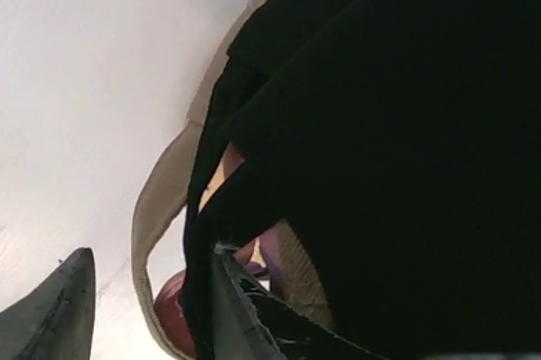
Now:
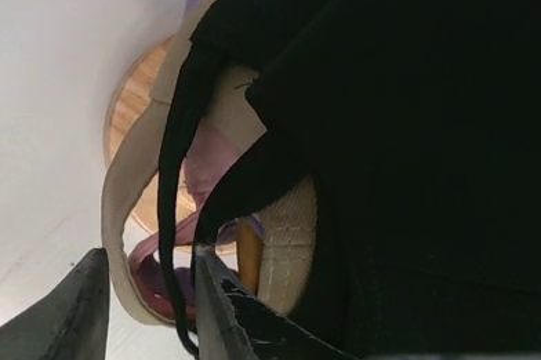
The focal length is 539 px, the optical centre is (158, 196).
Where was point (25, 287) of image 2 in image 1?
[107, 314]
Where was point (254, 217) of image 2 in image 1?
moved
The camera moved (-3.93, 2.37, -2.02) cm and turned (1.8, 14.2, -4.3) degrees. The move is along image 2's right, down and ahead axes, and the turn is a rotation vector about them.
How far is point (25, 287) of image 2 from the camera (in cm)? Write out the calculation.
Match in image 1: (107, 314)
Lens distortion: small
With the camera's turn undone = (107, 314) rotated by (-1.8, -14.2, 4.3) degrees = (-45, 330)
Disparity in x = -45 - 25 = -70 px
Pixels from centre = -45 - 158 = -203 px
Depth = (focal length * move right - pixels from centre * move ahead) / disparity = (539 * (-3.93) - (-203) * (-2.02)) / (-70) = (-2118.27 - 410.06) / (-70) = -2528.33 / (-70) = 36.1 cm
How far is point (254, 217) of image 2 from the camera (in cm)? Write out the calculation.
Match in image 1: it moved, so can't triangulate
Depth ≈ 15.4 cm
